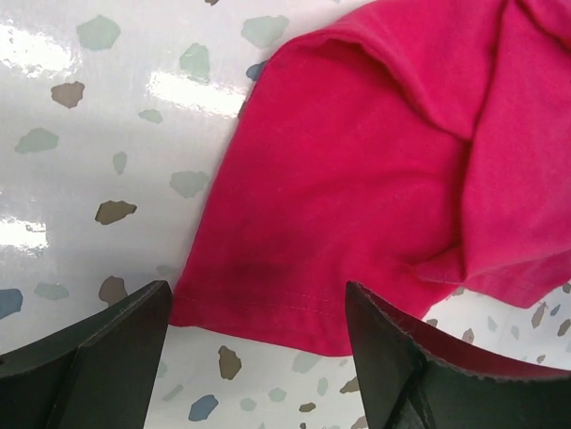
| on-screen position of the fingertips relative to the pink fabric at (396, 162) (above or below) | Below. |
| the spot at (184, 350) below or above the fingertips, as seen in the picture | Below. |
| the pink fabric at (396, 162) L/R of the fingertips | Right. |
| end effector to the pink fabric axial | 61 mm. |
